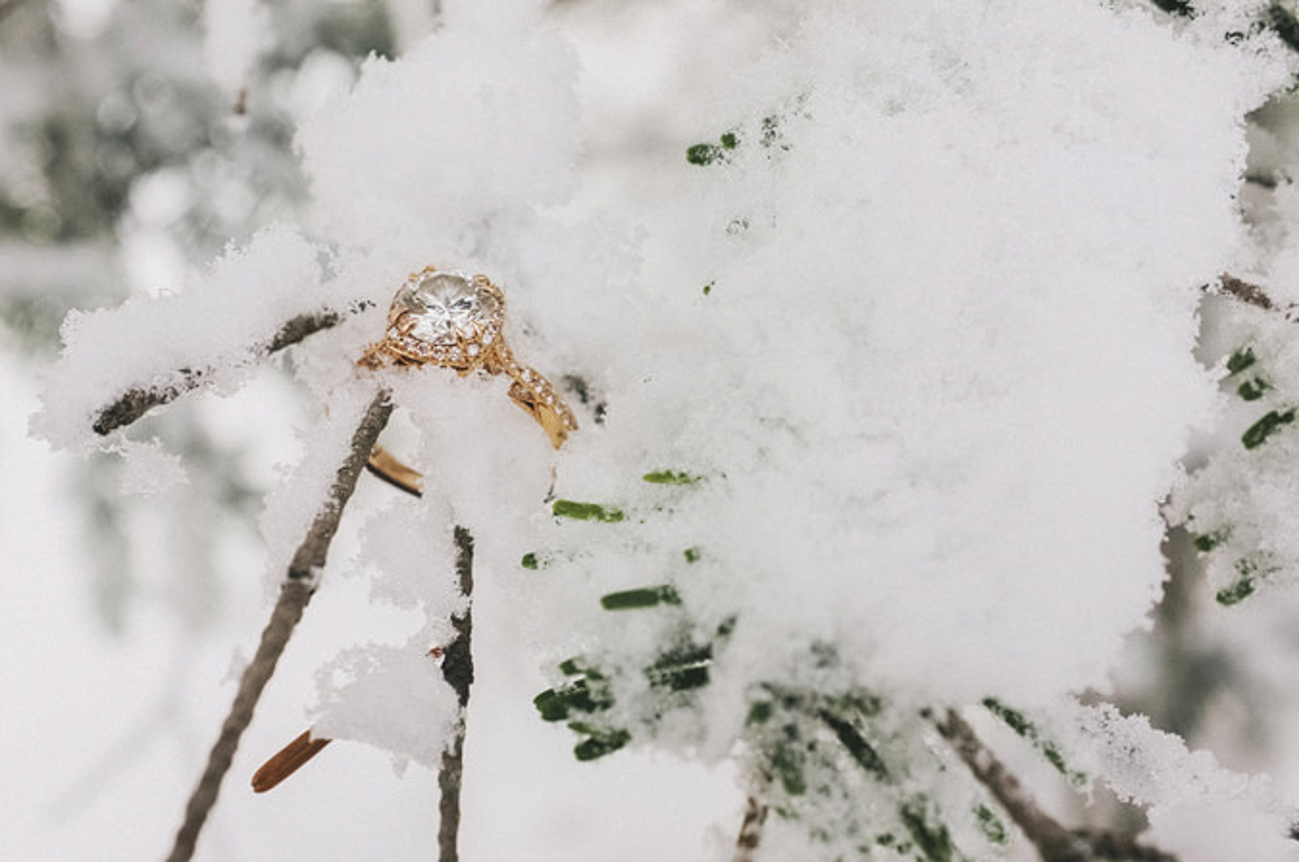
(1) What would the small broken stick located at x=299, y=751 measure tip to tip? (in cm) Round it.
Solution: Approximately 2 cm
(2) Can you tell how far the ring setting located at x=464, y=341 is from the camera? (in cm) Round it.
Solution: Approximately 9 cm
